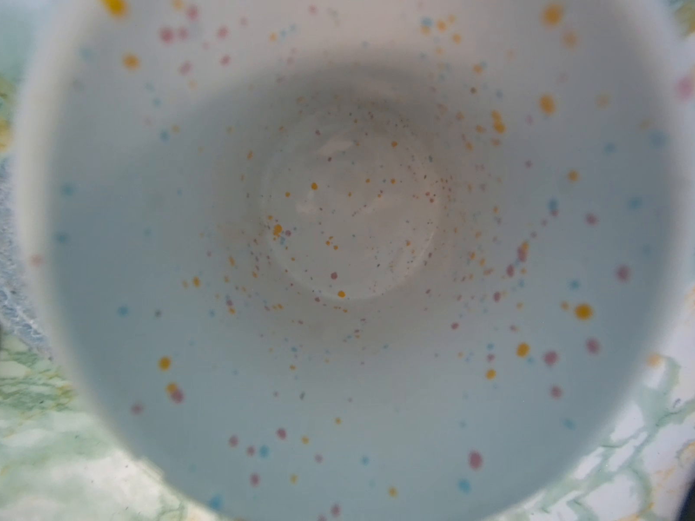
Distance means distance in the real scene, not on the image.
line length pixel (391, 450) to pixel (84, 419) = 7 in.
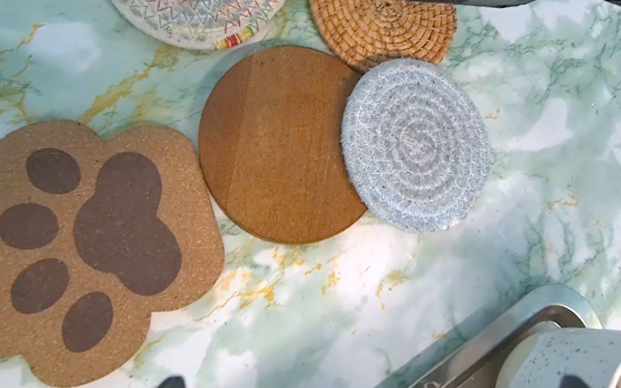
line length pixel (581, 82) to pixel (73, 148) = 14 in.
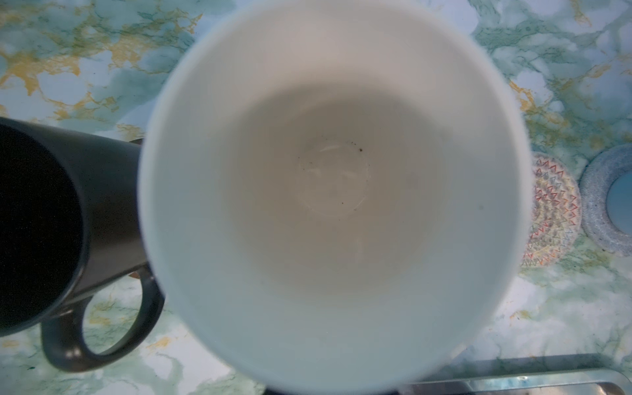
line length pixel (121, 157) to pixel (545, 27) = 14 in.
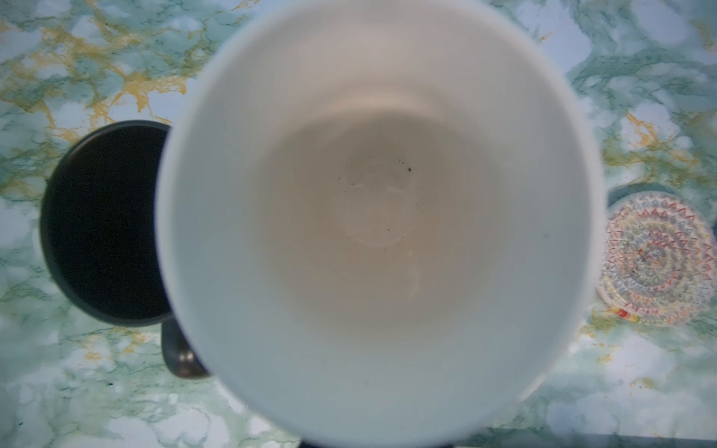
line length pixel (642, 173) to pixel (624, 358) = 6 in.
